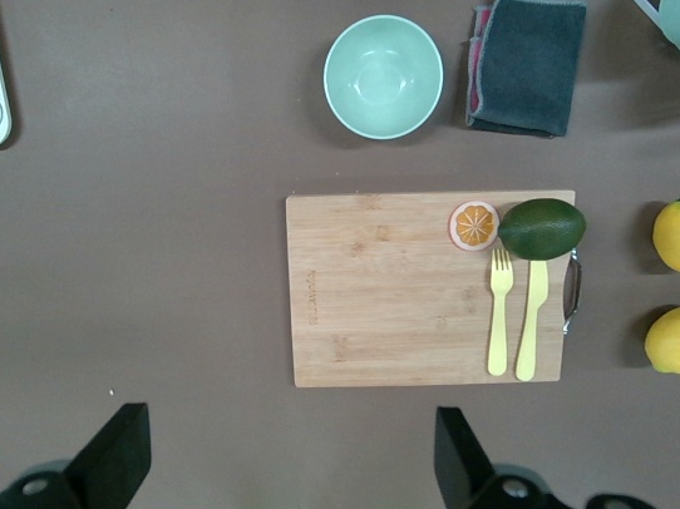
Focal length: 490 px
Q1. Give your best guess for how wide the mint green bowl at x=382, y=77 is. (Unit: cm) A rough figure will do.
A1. about 12 centimetres

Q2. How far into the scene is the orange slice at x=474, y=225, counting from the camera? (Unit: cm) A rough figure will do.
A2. about 55 centimetres

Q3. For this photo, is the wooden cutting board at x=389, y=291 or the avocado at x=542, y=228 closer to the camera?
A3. the avocado

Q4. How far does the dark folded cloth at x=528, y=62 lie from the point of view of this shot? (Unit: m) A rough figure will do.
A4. about 0.51 metres

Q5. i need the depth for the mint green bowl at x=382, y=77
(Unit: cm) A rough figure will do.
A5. about 52 centimetres

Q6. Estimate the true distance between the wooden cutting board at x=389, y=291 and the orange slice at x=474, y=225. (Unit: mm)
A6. about 124 millimetres

